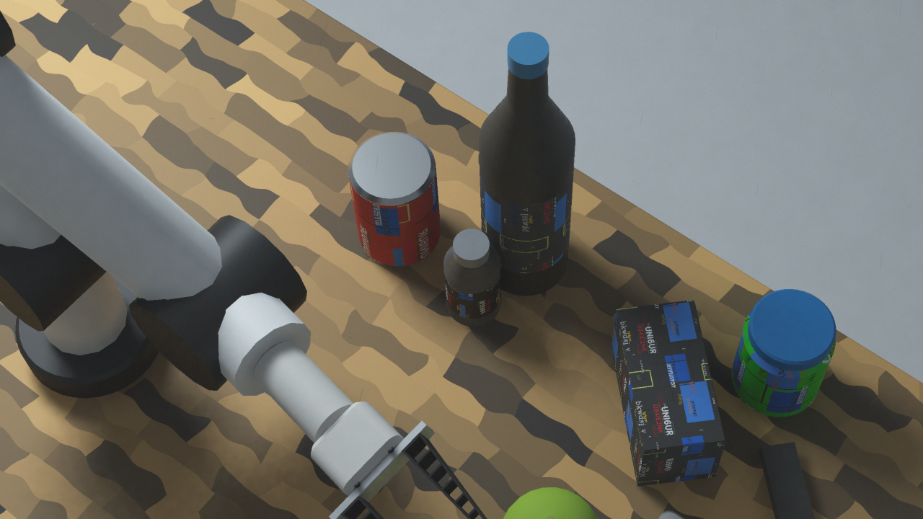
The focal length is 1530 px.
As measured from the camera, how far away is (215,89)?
146.2 cm

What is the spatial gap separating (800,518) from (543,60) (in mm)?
425

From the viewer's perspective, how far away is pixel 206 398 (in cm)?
129.9

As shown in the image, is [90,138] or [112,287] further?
[112,287]

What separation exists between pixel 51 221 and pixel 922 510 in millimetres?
716

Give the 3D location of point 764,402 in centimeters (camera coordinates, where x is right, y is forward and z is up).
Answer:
(24.8, 125.1, -11.7)

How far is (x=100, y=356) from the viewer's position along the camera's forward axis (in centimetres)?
128.2

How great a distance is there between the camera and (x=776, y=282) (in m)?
2.16

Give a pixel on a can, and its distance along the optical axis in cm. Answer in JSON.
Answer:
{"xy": [395, 198], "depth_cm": 126.4}

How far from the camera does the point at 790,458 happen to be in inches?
48.87

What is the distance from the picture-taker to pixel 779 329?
3.947 ft

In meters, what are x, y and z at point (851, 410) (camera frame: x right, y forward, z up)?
(0.325, 1.276, -0.126)

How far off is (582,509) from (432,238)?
29.6 cm

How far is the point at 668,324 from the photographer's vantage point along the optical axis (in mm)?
1238

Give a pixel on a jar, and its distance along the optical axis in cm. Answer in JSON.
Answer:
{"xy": [784, 352], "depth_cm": 119.3}

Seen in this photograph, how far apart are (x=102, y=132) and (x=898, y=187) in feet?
4.13

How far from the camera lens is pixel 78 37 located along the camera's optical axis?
4.917 ft

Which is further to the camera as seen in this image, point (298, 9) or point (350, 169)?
point (298, 9)

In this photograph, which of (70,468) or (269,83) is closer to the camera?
(70,468)
